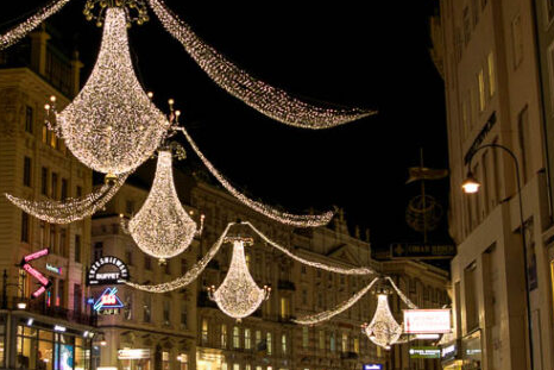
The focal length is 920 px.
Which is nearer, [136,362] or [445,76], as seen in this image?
[445,76]

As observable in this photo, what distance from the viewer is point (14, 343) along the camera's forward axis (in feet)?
167

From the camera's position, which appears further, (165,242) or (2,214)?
(2,214)

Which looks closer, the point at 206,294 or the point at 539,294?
the point at 539,294

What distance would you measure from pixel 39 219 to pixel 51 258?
269 cm

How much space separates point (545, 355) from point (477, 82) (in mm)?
12645

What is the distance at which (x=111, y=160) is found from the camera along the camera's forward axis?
22641mm

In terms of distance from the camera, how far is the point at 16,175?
52879 millimetres

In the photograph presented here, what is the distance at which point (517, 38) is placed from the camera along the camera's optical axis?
3127 centimetres

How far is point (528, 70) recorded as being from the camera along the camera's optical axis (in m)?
29.5

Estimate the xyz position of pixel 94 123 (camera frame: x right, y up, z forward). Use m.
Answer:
(-4.50, 1.53, 22.49)

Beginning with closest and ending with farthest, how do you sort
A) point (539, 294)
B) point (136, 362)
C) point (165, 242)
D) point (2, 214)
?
point (539, 294), point (165, 242), point (2, 214), point (136, 362)

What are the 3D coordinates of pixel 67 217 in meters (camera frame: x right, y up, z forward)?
(-12.95, -1.96, 55.93)

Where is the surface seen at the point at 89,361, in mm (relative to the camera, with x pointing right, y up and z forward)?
(-12569, -11853, 60651)

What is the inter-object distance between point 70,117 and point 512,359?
60.4 feet

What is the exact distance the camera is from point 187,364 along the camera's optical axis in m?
75.8

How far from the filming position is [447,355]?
4468 cm

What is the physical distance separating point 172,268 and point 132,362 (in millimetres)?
10449

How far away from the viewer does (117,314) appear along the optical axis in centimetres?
6751

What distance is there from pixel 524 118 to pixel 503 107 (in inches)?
71.9

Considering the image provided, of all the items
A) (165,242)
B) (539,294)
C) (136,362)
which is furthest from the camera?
(136,362)

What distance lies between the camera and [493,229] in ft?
110

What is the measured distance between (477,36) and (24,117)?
2887 cm
